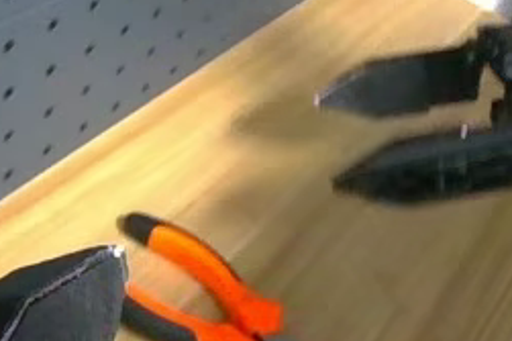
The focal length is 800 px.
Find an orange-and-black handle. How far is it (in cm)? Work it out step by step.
Position in the image: (249, 311)
Edges: (134, 213), (277, 331)
Size in pixels = √((277 − 134)² + (331 − 213)²) = 185 px
Physical size ≈ 9.0 cm
Distance from the camera = focal length × physical size ÷ size in pixels = 800 × 9.0 ÷ 185 = 38.9 cm
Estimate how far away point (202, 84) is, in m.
0.47
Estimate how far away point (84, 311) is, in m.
0.09
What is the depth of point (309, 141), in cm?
46.6
